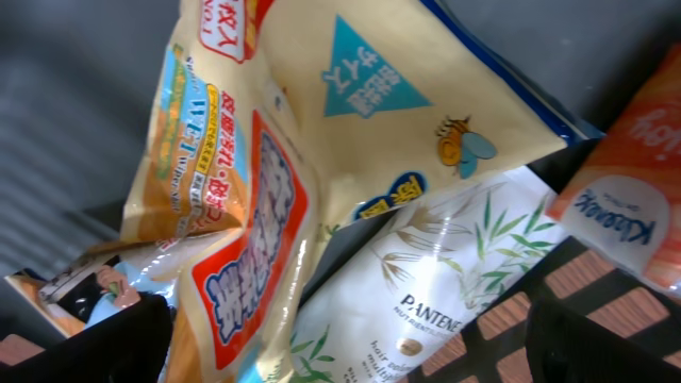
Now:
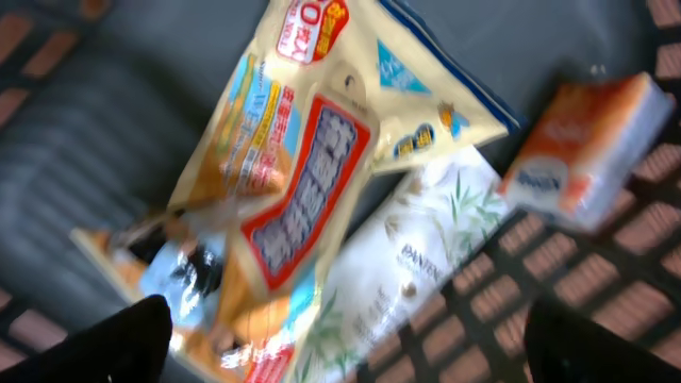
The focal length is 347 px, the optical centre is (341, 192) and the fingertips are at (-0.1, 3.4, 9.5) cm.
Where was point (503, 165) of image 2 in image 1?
[563, 173]
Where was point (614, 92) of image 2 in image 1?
out of view
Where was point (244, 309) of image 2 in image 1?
[192, 382]
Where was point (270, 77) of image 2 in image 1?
[203, 78]
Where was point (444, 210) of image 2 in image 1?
[464, 246]
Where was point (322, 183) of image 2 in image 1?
[267, 243]
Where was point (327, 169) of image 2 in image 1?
[270, 226]
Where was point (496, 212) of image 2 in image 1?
[545, 241]
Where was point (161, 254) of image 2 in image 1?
[98, 311]
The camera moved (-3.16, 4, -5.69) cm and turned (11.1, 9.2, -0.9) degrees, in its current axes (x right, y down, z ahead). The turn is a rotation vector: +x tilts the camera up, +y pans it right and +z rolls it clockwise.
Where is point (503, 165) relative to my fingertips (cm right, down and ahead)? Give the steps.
In image 1: (563, 173)
Lens distortion: small
Corrected for the turn = (563, 173) rotated by (-11.1, -9.2, 0.9) degrees = (492, 242)
Parallax in y = 242 - 165 = 77 px
Pixels from centre = 242 - 192 = 50 px
Depth = (focal length * move down - pixels from centre * move ahead) / parallax = (347 * 4 - 50 * (-5.69)) / 77 = (1388 - (-284.5)) / 77 = 1672.5 / 77 = 21.7 cm
Right of the camera = (x - centre x) * depth / focal length = (503 - 341) * 21.7 / 347 = 10.1 cm
Down from the camera = (y - centre y) * depth / focal length = (165 - 192) * 21.7 / 347 = -1.7 cm
Offset = (right, down, depth) - fingertips = (10.1, -1.7, 21.7) - (-0.1, 3.4, 9.5) = (10.2, -5.1, 12.2) cm
Between the fingers? no
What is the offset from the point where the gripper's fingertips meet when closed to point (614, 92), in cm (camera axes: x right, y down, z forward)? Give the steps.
In image 1: out of view, so can't triangulate
Depth ≈ 17.3 cm
Right of the camera ≈ 13.8 cm
Down from the camera ≈ -5.1 cm
Offset = (right, down, depth) - fingertips = (13.8, -5.1, 17.3) - (-0.1, 3.4, 9.5) = (13.9, -8.5, 7.8) cm
Between the fingers? no
